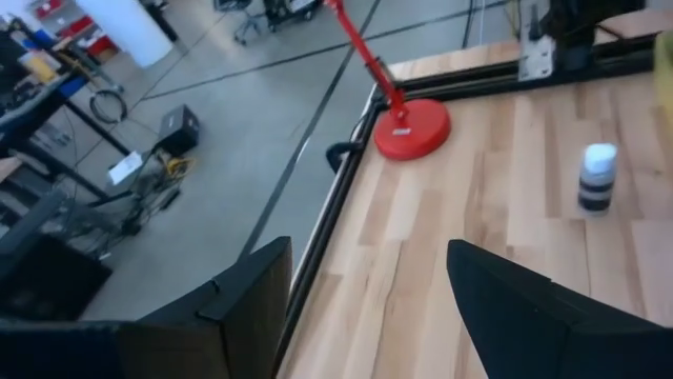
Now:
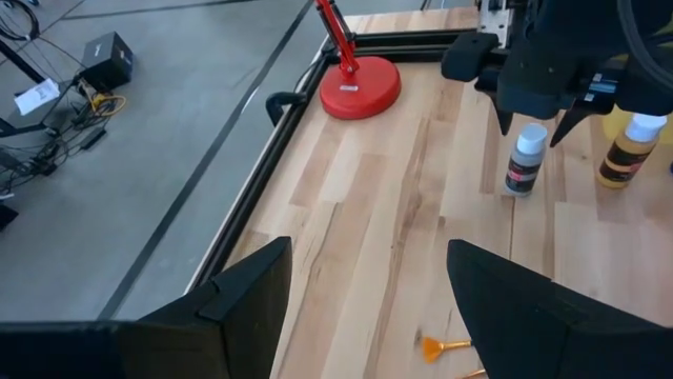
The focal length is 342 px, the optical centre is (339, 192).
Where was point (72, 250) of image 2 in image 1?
[156, 301]
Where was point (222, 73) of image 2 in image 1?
[277, 127]
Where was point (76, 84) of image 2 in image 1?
[154, 153]
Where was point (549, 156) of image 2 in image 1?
[619, 173]
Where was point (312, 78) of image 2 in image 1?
[365, 126]
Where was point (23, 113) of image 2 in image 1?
[115, 182]
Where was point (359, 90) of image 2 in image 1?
[411, 132]
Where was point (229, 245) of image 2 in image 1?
[305, 290]
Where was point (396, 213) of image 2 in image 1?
hidden
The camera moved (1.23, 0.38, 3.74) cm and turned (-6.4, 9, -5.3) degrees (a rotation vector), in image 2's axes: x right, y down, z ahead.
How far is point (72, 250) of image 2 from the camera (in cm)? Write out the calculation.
Same point in image 1: (156, 301)
Lens distortion: small
With the camera's turn undone = (156, 301) rotated by (6.4, -9, 5.3) degrees = (78, 248)
Parallax in x = 78 − 72 = 6 px, too small to triangulate
Estimated depth ≈ 180.8 cm
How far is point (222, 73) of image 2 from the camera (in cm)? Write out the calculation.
Same point in image 1: (277, 127)
Lens distortion: small
With the camera's turn undone = (277, 127) rotated by (6.4, -9, 5.3) degrees = (225, 74)
Parallax in x = 225 − 222 = 3 px, too small to triangulate
Estimated depth ≈ 246.4 cm
